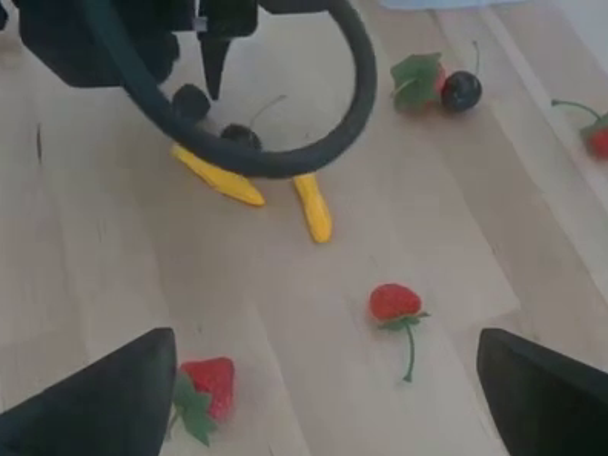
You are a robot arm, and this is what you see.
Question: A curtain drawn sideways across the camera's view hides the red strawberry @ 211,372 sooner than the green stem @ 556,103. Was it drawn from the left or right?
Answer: left

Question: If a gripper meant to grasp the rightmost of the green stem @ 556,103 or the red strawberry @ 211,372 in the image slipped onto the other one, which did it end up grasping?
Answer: the red strawberry

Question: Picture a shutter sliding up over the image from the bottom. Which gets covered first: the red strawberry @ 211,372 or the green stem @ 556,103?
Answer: the red strawberry

